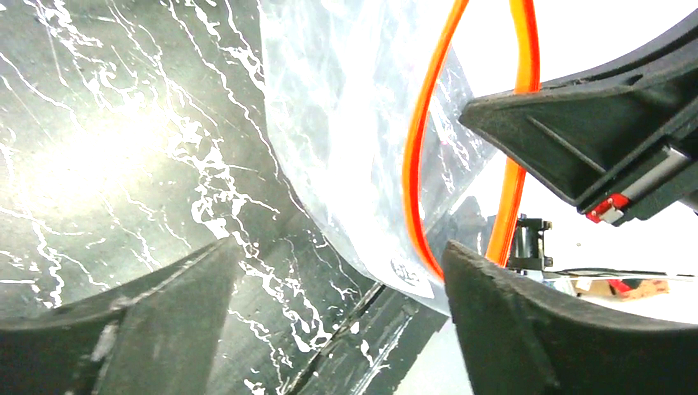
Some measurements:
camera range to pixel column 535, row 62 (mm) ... 184
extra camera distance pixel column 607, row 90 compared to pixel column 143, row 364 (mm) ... 80
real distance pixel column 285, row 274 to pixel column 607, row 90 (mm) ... 319
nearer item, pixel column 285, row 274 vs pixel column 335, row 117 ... pixel column 285, row 274
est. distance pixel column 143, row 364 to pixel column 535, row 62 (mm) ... 211
